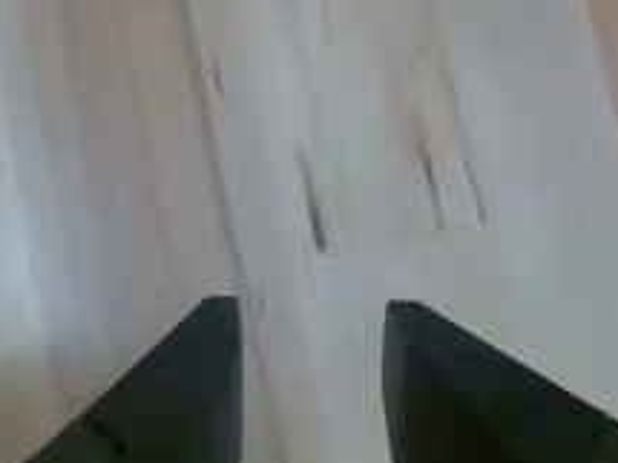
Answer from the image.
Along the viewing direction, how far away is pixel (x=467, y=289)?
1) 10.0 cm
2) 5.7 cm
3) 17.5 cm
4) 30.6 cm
3
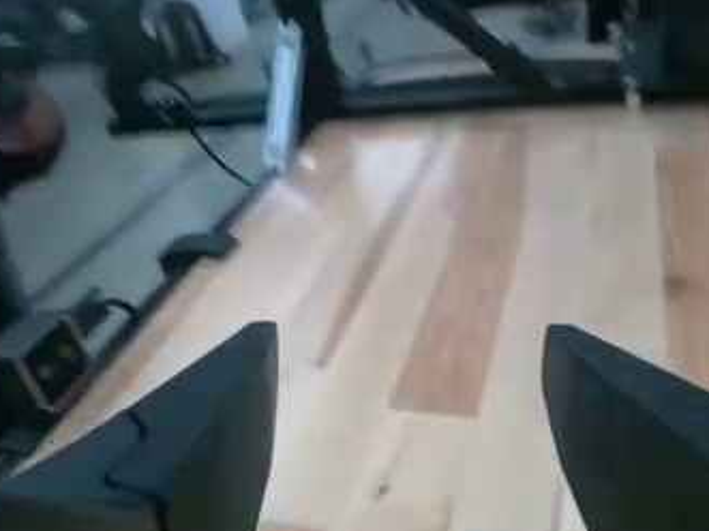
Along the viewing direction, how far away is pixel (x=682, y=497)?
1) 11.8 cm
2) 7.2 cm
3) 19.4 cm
2
